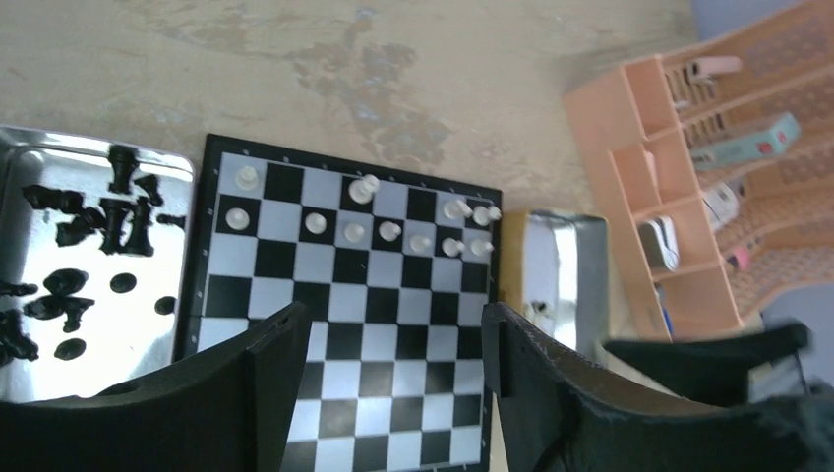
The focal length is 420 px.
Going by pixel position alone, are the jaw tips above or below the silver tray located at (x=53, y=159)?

below

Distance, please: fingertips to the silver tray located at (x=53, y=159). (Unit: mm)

302 mm

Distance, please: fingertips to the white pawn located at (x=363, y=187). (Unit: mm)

236 mm

